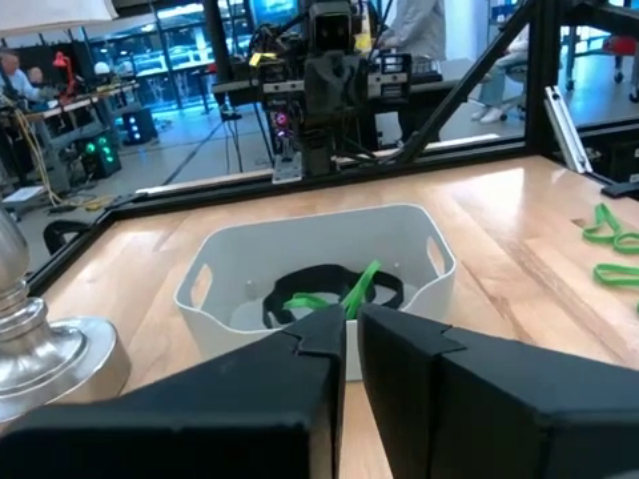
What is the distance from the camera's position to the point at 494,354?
63mm

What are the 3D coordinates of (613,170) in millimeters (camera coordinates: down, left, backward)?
(-113, -482, -720)

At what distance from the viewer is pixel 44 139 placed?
3.59 meters

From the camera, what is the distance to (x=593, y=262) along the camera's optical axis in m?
0.41

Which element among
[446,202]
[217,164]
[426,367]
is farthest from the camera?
[217,164]

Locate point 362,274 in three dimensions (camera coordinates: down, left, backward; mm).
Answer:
(32, -39, -398)

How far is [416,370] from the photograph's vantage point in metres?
0.07

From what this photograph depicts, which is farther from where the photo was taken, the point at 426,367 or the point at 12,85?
the point at 12,85

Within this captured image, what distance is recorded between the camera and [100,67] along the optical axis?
4.05 metres

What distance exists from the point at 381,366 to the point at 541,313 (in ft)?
1.03

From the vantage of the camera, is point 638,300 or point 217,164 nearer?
point 638,300

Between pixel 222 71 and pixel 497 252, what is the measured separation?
3.494ft

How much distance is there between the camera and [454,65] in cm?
129.2

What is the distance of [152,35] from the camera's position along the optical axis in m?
4.10

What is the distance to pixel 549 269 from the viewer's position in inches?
16.03

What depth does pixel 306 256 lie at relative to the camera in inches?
16.08

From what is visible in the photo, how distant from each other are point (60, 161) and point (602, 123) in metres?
4.04

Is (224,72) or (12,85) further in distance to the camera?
(12,85)

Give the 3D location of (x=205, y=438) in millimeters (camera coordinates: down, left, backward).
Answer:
(17, 10, -35)

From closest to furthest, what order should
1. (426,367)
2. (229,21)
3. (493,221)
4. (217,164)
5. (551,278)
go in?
(426,367) < (551,278) < (493,221) < (229,21) < (217,164)

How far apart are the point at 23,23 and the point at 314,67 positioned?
338 millimetres

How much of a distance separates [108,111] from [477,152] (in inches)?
165.95

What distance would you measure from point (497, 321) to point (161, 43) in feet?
14.96
